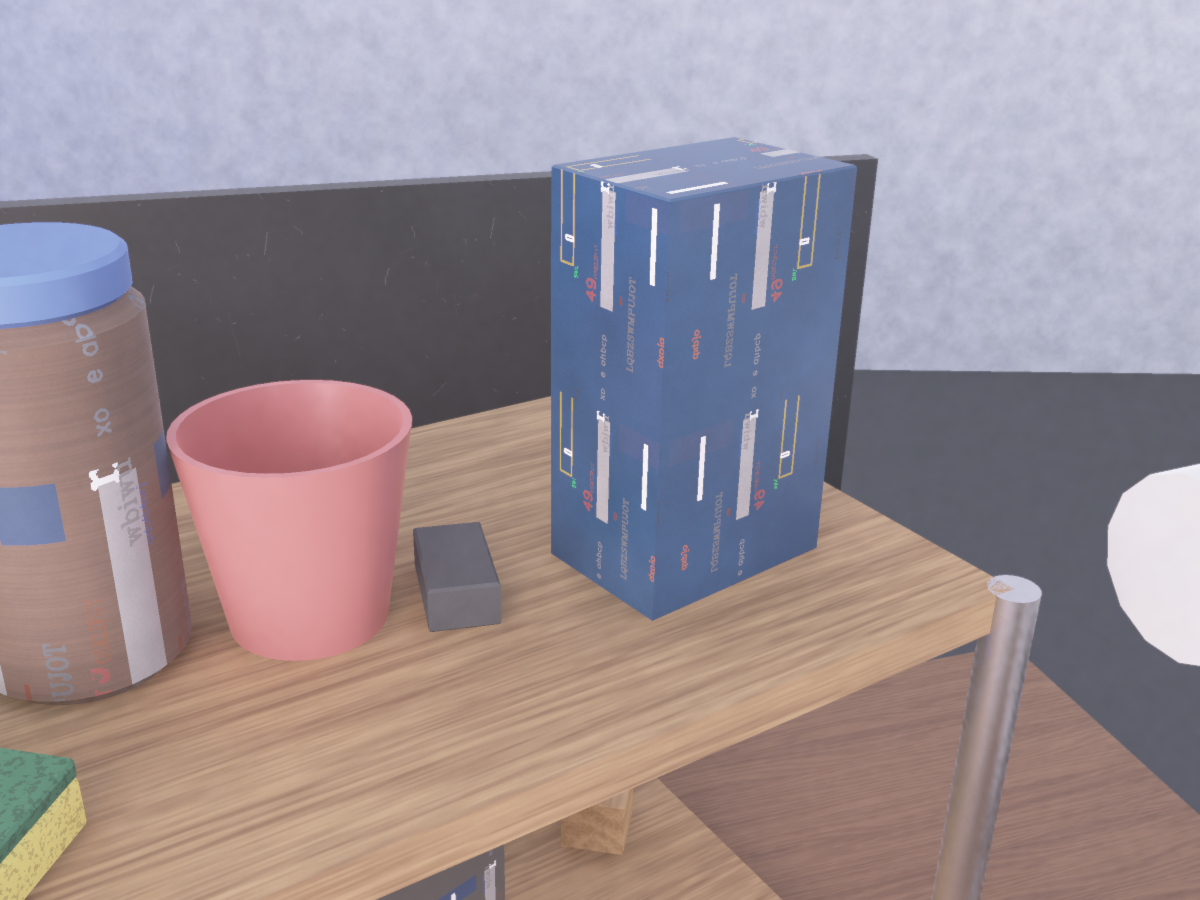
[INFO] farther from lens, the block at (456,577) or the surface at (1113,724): The surface at (1113,724)
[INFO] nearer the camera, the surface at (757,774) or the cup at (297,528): The cup at (297,528)
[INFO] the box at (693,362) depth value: 16.8 inches
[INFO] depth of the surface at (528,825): 15.1 inches
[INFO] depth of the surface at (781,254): 17.2 inches
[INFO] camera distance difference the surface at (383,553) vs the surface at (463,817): 2.7 inches
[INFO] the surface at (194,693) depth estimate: 16.4 inches
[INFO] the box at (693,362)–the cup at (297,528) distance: 5.7 inches
